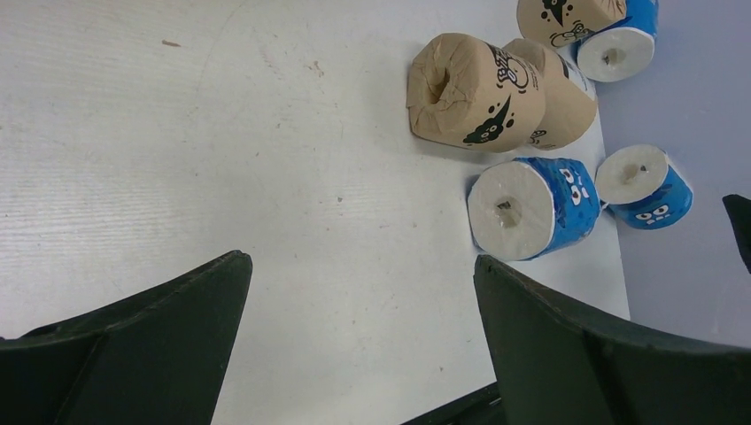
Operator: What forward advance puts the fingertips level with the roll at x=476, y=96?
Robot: 22.9 centimeters
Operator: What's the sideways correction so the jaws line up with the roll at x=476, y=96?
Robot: Right 9.7 centimeters
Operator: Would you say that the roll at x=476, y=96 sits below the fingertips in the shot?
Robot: No
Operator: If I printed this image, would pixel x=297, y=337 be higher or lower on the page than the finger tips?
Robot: Lower
